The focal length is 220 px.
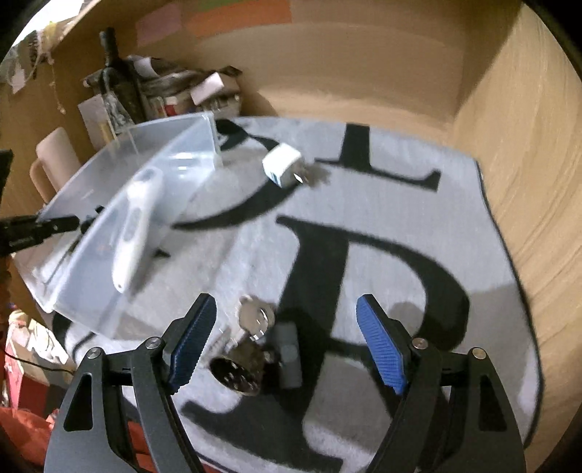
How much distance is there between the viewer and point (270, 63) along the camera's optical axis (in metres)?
0.329

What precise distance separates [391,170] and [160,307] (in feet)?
0.972

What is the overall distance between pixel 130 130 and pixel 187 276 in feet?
0.857

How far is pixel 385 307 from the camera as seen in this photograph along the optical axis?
0.481 feet

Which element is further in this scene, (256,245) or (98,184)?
(98,184)

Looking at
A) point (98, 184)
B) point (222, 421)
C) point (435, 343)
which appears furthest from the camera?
point (98, 184)

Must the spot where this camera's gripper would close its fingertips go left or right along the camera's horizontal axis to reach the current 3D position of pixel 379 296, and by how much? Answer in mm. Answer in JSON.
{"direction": "right", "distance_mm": 69}

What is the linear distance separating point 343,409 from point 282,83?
0.483 metres

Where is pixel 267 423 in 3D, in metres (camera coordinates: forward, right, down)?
(0.101, -0.010, 0.108)

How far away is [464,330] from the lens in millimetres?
123

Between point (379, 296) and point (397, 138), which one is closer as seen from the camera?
point (379, 296)

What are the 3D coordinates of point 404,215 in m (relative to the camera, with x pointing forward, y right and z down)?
(0.205, 0.121, -0.026)

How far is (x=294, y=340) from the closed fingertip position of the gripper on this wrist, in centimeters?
2.6

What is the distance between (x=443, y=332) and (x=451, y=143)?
0.374 metres

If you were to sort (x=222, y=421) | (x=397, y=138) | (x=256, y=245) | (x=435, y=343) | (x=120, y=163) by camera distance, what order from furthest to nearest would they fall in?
(x=397, y=138) > (x=120, y=163) > (x=256, y=245) > (x=435, y=343) > (x=222, y=421)

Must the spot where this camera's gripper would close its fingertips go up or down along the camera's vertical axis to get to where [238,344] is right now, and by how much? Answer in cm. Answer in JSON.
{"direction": "down", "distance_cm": 2.8}

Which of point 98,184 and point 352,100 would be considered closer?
point 98,184

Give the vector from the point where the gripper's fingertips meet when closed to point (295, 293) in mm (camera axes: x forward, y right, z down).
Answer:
(31, 7, 1)

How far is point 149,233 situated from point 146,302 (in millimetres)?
81

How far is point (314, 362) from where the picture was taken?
0.126 meters

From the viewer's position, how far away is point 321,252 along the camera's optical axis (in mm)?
183

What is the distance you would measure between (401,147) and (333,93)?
174mm

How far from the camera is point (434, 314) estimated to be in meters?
0.136

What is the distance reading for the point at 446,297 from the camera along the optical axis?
14.4 centimetres

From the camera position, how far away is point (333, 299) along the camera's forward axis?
0.509 feet

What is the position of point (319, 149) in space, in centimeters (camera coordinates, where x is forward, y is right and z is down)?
(29.1, 4.8, -12.7)

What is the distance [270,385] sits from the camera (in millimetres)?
118
